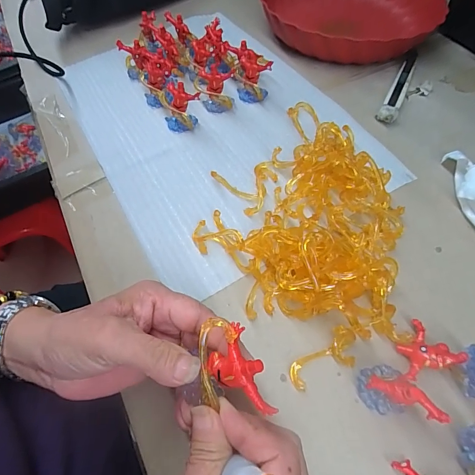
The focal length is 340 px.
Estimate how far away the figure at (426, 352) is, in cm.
25.2
